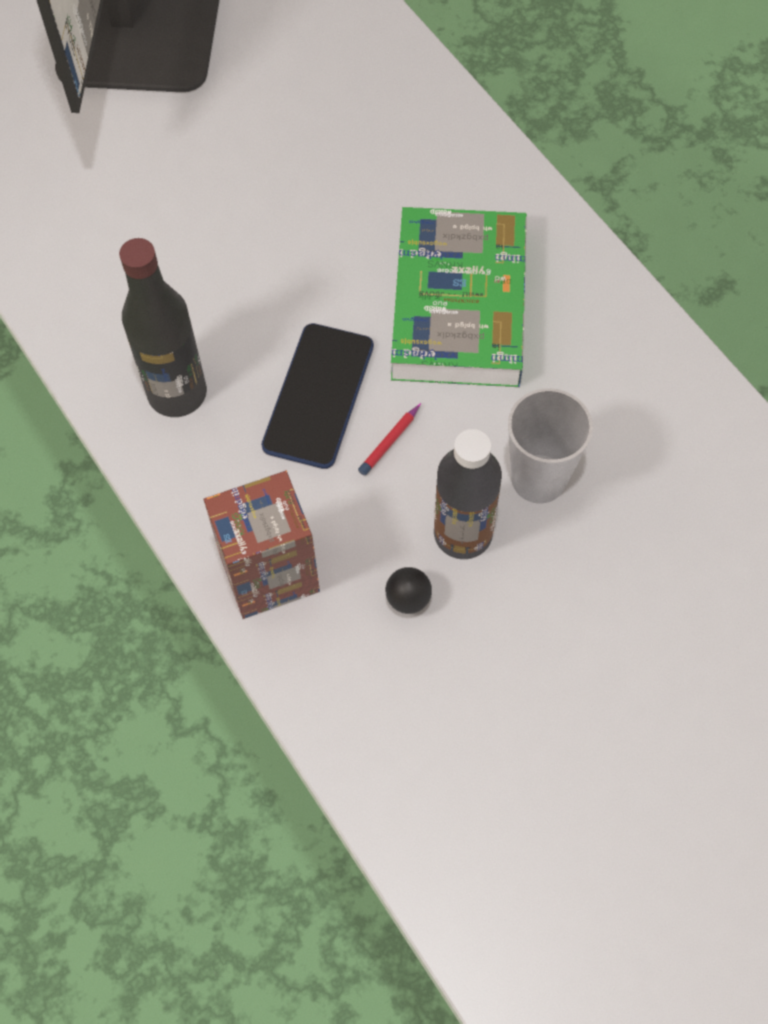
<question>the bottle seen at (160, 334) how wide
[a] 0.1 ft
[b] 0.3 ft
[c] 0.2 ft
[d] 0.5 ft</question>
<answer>c</answer>
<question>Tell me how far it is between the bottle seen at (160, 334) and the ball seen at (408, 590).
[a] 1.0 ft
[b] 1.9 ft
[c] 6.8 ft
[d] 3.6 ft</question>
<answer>a</answer>
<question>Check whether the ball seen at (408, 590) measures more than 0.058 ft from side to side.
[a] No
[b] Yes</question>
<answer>b</answer>
